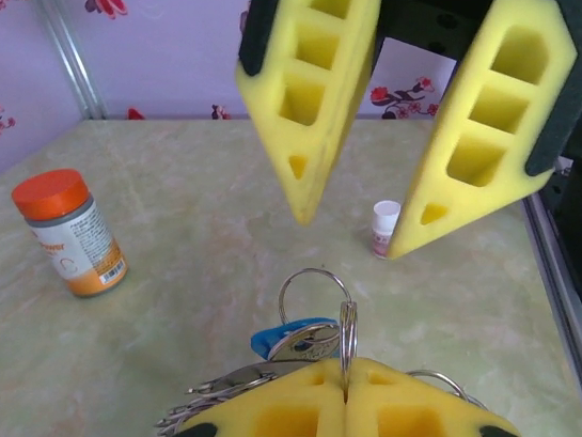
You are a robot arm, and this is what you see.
real length of the bottle at pixel column 68, row 233?
a: 6.2 cm
b: 11.4 cm
c: 21.0 cm
d: 3.3 cm
b

Find the distance between the bottle at pixel column 68, row 233 and the small white cap at pixel column 383, row 227.
a: 26.7 cm
b: 48.3 cm
a

